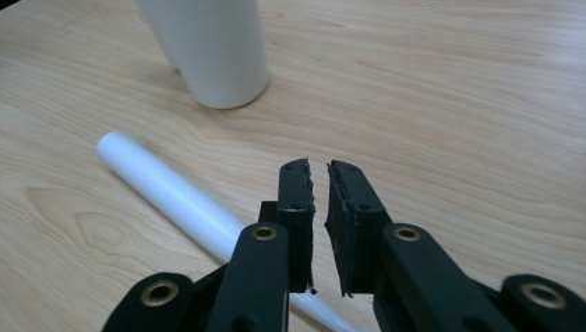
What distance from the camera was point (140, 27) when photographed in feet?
1.183

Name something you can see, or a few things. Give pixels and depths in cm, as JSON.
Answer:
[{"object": "stick", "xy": [170, 193], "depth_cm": 18.5}]

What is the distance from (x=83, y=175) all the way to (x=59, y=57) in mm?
198

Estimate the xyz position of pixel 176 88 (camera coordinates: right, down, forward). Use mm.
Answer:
(-108, -72, 279)

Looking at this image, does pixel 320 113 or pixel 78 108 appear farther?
pixel 78 108

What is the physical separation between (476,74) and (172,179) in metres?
0.248

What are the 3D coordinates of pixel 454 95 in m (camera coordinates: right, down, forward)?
(0.126, -0.055, 0.236)

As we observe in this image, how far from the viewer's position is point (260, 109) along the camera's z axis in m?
0.250

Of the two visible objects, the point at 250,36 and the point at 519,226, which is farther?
the point at 250,36

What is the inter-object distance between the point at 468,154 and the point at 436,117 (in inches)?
1.48

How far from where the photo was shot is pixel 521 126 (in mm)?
211

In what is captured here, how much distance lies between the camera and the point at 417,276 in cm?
5.6

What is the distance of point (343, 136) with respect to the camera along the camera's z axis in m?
0.223

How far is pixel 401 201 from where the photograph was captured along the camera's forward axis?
7.33 inches

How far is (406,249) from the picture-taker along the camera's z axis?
0.064 metres

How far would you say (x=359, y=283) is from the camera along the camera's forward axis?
0.077m

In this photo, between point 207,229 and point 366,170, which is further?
point 366,170

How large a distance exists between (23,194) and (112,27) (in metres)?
0.242
